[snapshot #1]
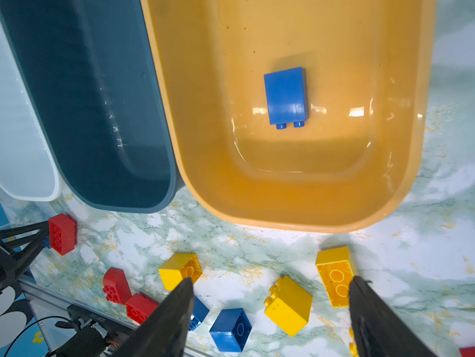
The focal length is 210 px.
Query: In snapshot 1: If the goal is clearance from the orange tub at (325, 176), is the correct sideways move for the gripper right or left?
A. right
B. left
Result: B.
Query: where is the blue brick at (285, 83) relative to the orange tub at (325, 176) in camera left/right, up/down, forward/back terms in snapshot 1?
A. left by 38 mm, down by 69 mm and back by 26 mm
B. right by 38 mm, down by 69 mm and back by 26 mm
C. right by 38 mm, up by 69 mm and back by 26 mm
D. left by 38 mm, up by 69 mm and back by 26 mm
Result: D.
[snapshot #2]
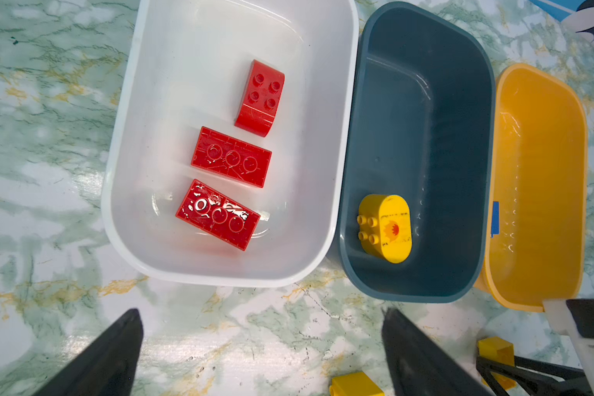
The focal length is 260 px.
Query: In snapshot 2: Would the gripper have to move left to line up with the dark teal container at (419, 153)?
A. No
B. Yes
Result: A.
